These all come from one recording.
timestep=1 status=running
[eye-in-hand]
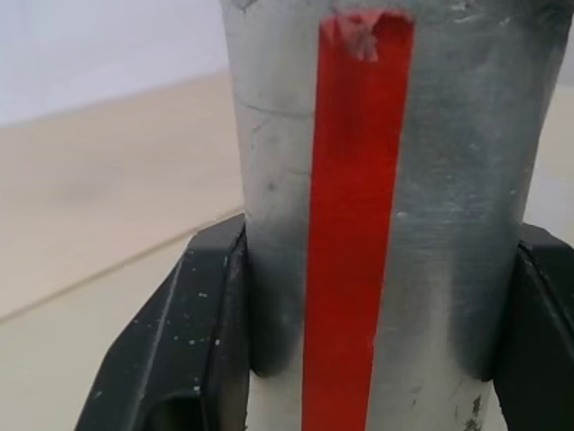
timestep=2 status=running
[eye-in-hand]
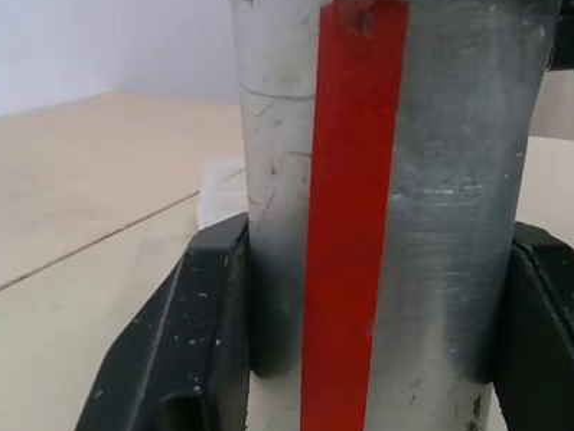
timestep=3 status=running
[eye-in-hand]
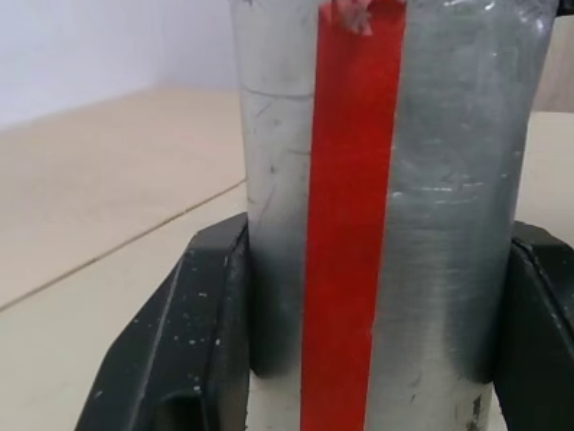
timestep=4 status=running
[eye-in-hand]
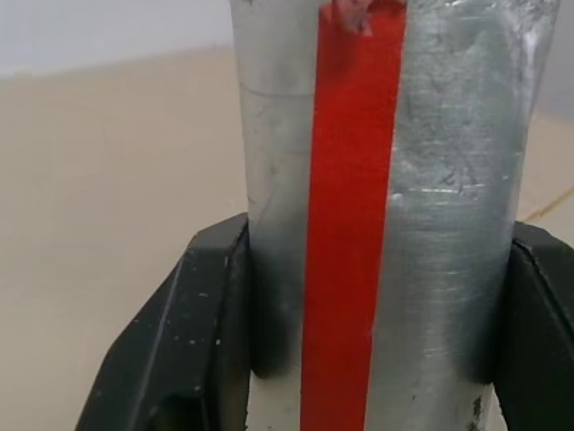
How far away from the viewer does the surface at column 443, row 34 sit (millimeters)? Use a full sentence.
Looking through the camera, the surface at column 443, row 34 is about 61 mm away.
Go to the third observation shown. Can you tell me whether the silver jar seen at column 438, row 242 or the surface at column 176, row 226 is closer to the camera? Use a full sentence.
Weighing the silver jar seen at column 438, row 242 against the surface at column 176, row 226 for camera distance, the nearer is the silver jar seen at column 438, row 242.
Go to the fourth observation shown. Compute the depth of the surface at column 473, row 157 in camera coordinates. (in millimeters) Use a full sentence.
The distance from the camera to the surface at column 473, row 157 is 67 mm.
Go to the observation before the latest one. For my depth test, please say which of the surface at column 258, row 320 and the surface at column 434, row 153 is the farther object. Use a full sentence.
Of the pair the surface at column 258, row 320 and the surface at column 434, row 153, the one farther out is the surface at column 258, row 320.
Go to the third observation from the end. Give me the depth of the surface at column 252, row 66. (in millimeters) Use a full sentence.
Measured from the camera, the surface at column 252, row 66 is 71 mm away.
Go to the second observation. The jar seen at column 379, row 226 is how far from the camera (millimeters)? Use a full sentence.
The range from the camera to the jar seen at column 379, row 226 is 69 mm.
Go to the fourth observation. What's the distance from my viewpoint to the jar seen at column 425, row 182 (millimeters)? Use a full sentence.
The camera sees the jar seen at column 425, row 182 at a depth of 66 mm.
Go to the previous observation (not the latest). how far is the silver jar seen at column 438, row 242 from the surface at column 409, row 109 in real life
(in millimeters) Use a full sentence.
A string stretched from the surface at column 409, row 109 to the silver jar seen at column 438, row 242 would measure 18 mm.
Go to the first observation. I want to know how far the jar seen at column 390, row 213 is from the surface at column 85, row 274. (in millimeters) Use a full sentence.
The estimated distance from the surface at column 85, row 274 to the jar seen at column 390, row 213 is 283 mm.
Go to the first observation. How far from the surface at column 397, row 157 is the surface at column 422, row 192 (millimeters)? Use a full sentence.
From the surface at column 422, row 192 to the surface at column 397, row 157 it is 5 mm.
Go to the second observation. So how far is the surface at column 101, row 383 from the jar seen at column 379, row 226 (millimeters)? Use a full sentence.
A straight line from the surface at column 101, row 383 to the jar seen at column 379, row 226 would be 37 mm long.
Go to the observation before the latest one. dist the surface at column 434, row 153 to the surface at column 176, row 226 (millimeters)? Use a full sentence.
Going straight from the surface at column 434, row 153 to the surface at column 176, row 226 covers 336 mm.
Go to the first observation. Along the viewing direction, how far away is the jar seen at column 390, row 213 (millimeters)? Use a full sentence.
Measured from the camera, the jar seen at column 390, row 213 is 65 mm away.
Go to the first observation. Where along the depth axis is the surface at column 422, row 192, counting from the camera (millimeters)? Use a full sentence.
The surface at column 422, row 192 appears at a camera distance of 64 mm.
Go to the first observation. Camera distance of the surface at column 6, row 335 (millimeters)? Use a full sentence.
The camera sees the surface at column 6, row 335 at a depth of 270 mm.
